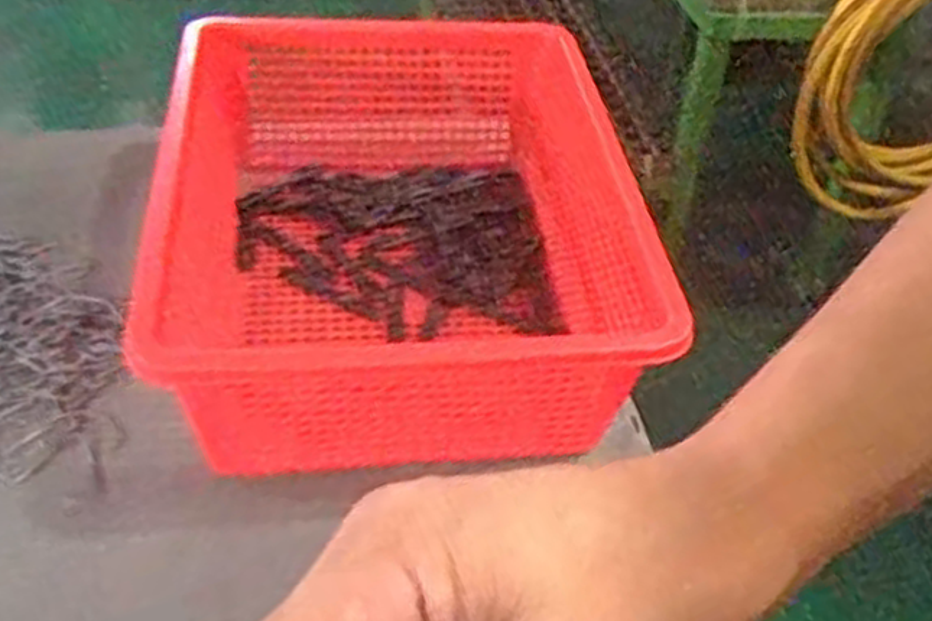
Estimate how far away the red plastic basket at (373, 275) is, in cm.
57.0
